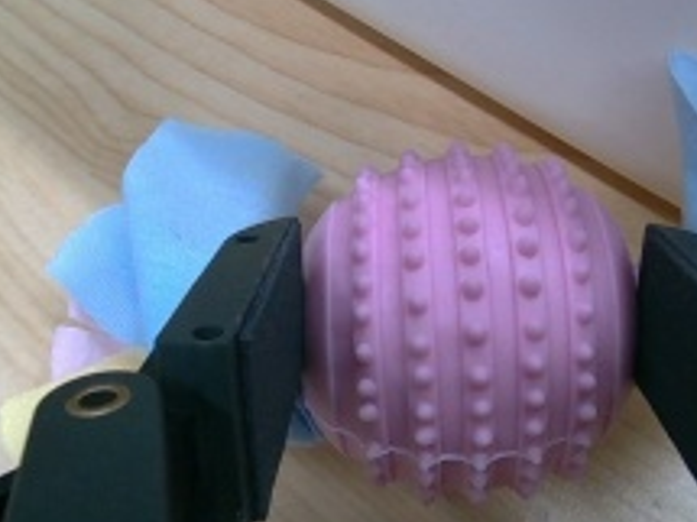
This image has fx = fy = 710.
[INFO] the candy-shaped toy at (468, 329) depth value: 88 millimeters
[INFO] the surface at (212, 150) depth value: 143 millimeters
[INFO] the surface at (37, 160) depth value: 175 millimeters
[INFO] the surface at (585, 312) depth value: 90 millimeters
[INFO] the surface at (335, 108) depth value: 176 millimeters
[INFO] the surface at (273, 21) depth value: 190 millimeters
